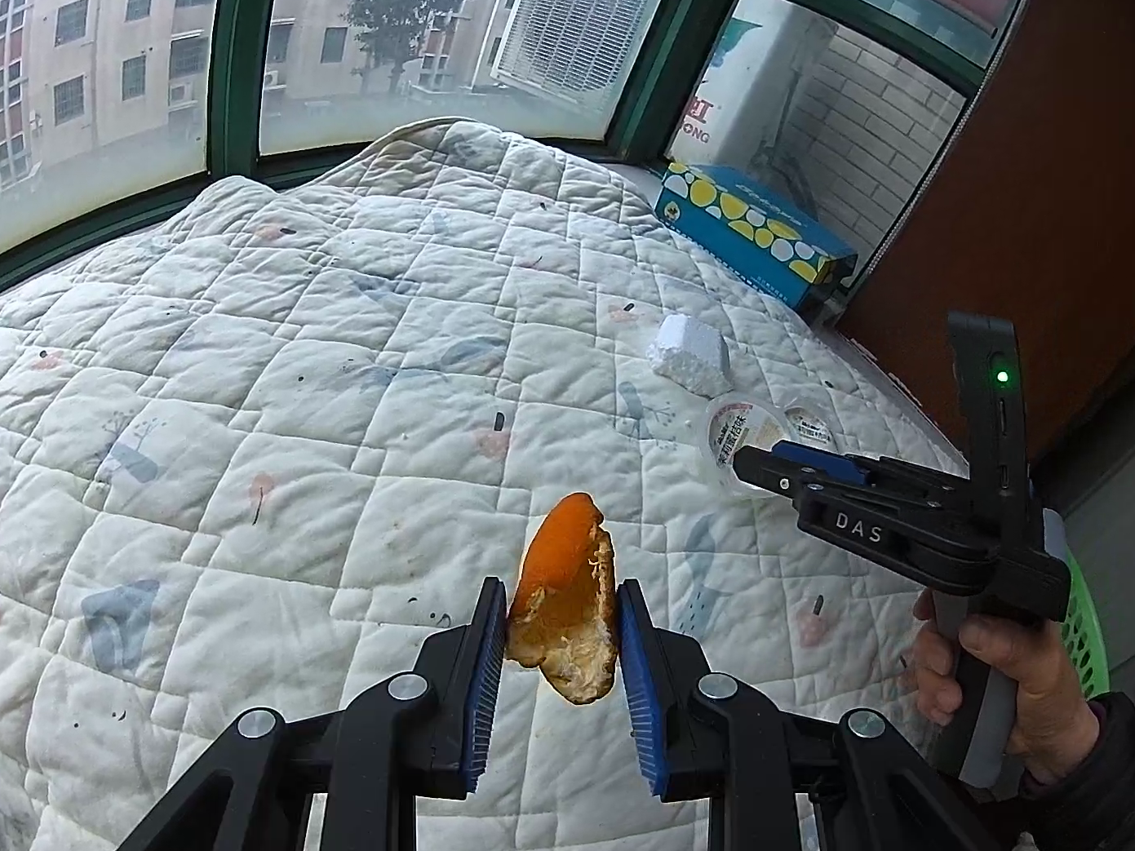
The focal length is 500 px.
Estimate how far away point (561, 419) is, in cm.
29.7
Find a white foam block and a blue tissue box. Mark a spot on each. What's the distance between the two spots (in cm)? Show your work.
White foam block: at (686, 352), depth ≈ 32.9 cm
Blue tissue box: at (750, 227), depth ≈ 47.7 cm
Difference in the image plane ≈ 22.3 cm
Depth difference = 47.7 − 32.9 = 14.8 cm
Total distance = √(difference in the image plane² + depth difference²) = √(22.3² + 14.8²) = 26.8 cm
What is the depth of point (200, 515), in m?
0.192
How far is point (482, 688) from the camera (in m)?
0.083
